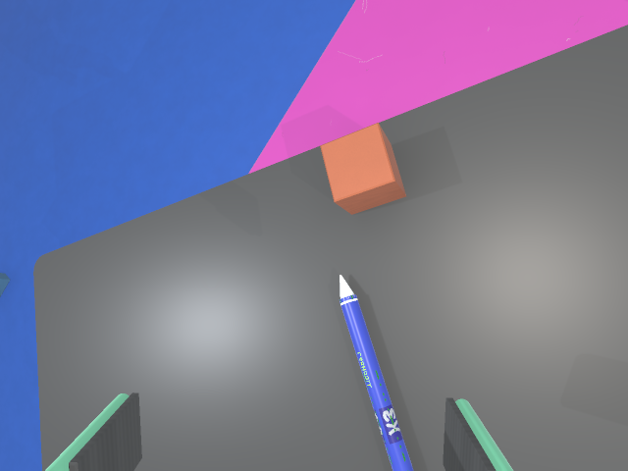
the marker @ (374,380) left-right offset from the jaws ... 4.0 centimeters to the right
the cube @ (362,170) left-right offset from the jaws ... 3.3 centimeters to the right
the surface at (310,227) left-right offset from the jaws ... 0.1 centimeters to the right
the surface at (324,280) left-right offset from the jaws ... 1.1 centimeters to the right
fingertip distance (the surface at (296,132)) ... 22.0 centimeters
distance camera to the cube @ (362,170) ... 24.3 centimeters
